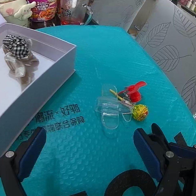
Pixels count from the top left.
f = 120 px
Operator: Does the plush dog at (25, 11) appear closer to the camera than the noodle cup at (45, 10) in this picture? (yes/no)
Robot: Yes
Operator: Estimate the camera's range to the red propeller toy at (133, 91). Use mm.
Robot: 200mm
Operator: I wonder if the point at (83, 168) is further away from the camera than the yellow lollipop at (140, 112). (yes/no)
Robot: No
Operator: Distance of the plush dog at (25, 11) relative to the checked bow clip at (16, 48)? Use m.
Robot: 0.193m
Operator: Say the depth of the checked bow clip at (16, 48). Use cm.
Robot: 14.2cm
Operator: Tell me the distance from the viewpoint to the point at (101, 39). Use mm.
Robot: 297mm
